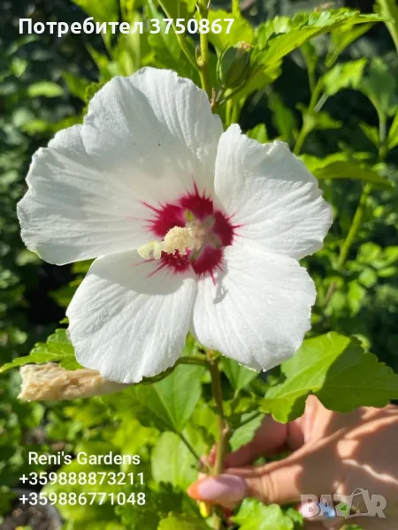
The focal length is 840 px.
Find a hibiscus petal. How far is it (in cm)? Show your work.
Location: (155, 132)
Opposite edges: (96, 93), (213, 170)
Size in pixels = sqrt((213 - 96)**2 + (170 - 93)**2) = 140 px
Actual size ~ 4.5 cm
Distance from the camera = focal length * actual size / size in pixels = 840 * 4.5 / 140 = 27.0 cm
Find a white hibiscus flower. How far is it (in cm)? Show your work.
Location: (174, 230)
Opposite edges: (73, 126), (294, 352)
Size in pixels = sqrt((294 - 73)**2 + (352 - 126)**2) = 316 px
Actual size ~ 10.3 cm
Distance from the camera = focal length * actual size / size in pixels = 840 * 10.3 / 316 = 27.4 cm
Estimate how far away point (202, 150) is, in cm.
27.2
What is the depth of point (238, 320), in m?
0.269
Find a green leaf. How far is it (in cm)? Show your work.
Location: (309, 30)
Opposite edges: (265, 46), (377, 15)
Size in pixels = sqrt((377 - 265)**2 + (46 - 15)**2) = 116 px
Actual size ~ 3.8 cm
Distance from the camera = focal length * actual size / size in pixels = 840 * 3.8 / 116 = 27.5 cm
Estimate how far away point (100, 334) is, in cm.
27.6
